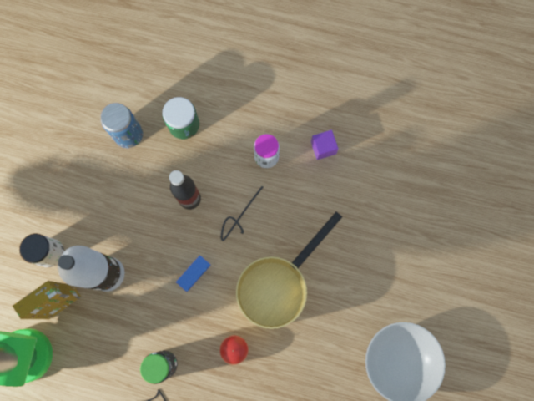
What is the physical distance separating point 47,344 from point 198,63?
2.745 feet

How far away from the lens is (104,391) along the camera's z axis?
1392mm

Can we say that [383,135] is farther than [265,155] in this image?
Yes

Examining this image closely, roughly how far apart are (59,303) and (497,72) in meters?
1.312

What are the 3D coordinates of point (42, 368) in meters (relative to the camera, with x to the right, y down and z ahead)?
(-0.548, 0.408, 1.370)

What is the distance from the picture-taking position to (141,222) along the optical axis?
147.9 cm

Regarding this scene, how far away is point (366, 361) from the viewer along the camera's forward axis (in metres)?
1.344

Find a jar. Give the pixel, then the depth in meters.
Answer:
(158, 367), 1.284 meters

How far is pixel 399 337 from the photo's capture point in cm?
140.7

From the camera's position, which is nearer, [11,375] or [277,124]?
[11,375]

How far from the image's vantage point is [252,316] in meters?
1.425

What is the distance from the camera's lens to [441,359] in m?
1.351

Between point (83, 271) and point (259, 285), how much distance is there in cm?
45.4

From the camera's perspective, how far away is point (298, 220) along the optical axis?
148.0 centimetres

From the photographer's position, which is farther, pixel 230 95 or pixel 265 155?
pixel 230 95

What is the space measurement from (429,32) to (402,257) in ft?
2.117

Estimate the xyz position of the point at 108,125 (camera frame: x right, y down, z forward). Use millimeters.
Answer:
(-392, -184, 1386)

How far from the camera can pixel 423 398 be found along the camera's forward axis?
133.3cm
